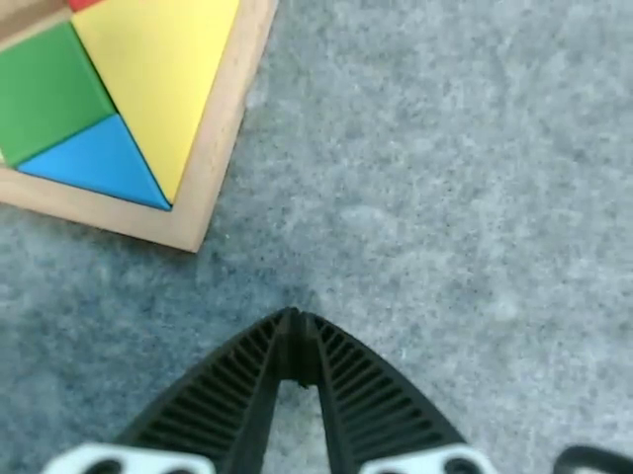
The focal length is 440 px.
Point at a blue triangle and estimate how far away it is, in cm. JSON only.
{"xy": [100, 160], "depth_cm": 12.8}
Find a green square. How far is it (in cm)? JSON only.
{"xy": [53, 94], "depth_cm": 13.0}
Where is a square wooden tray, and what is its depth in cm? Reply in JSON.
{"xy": [181, 227], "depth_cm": 12.8}
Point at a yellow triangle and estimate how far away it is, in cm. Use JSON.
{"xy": [154, 49], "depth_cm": 13.3}
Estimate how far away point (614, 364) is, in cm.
12.9
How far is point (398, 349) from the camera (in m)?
0.129
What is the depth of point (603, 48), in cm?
14.6
